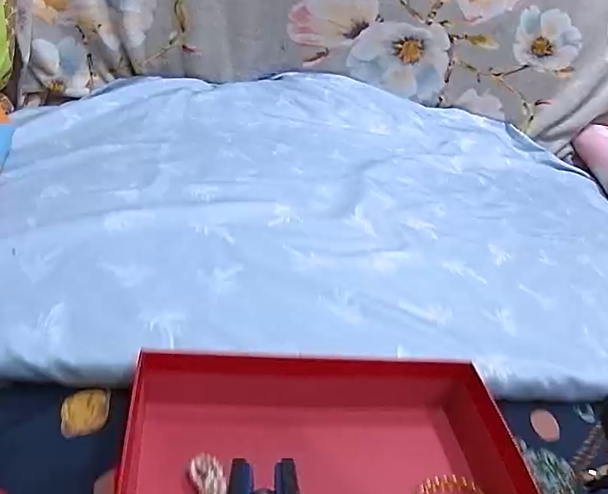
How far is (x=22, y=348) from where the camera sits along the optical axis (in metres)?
0.32

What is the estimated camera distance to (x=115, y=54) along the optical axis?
0.98 metres

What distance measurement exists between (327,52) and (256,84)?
0.547 feet

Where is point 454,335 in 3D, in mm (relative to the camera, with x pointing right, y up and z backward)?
(129, -72, -421)

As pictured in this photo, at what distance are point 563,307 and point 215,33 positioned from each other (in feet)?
2.73

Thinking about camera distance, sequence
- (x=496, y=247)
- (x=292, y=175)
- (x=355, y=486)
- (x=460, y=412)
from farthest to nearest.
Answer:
(x=292, y=175) > (x=496, y=247) > (x=460, y=412) > (x=355, y=486)

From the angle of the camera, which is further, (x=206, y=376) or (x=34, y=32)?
(x=34, y=32)

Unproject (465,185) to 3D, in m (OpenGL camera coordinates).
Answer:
(0.266, 0.108, -0.819)

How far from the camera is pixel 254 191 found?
0.62m

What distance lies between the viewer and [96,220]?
1.560 ft

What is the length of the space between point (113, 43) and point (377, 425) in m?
0.94

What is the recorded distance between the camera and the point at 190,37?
98.7 centimetres

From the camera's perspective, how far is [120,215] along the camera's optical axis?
49.2 centimetres

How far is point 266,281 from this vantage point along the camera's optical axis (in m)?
0.44

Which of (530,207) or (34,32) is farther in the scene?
(34,32)

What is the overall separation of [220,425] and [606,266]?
614mm

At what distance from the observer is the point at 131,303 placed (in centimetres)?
38.1

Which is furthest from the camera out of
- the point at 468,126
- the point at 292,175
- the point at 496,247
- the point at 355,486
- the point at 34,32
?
the point at 468,126

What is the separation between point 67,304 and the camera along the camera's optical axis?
1.196ft

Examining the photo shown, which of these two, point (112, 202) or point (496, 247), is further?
point (496, 247)

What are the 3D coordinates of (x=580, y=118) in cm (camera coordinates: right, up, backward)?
(65.3, 32.9, -107.2)

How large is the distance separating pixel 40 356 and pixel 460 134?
0.93 m

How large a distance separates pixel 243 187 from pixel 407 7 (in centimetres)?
62.9
